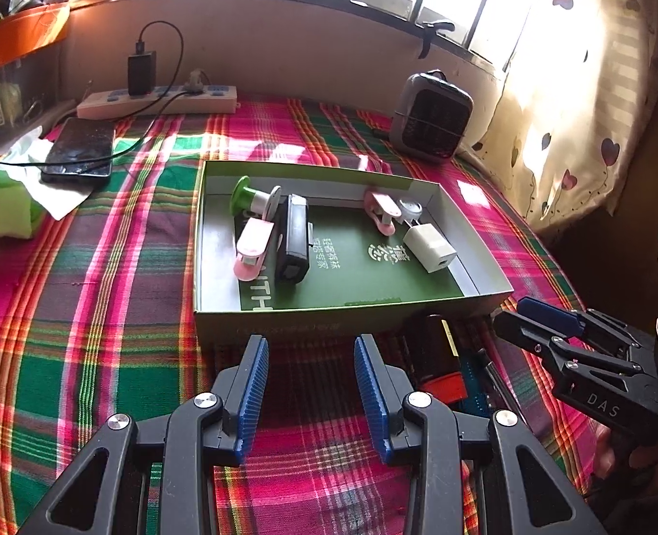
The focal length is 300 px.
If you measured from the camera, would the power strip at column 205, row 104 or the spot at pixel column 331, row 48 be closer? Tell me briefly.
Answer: Looks like the power strip at column 205, row 104.
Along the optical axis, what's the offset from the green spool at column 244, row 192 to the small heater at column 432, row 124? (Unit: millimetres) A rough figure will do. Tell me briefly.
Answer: My estimate is 175 mm.
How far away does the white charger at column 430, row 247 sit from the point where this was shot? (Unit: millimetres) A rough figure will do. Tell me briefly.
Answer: About 246 mm from the camera.
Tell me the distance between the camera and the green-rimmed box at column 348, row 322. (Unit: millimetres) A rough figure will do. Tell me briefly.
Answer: It's 171 mm away.
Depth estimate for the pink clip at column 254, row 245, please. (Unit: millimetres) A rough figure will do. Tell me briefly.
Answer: 184 mm or so.
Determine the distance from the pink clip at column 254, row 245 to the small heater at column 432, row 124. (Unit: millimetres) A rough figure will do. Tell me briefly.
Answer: I'd say 354 mm.
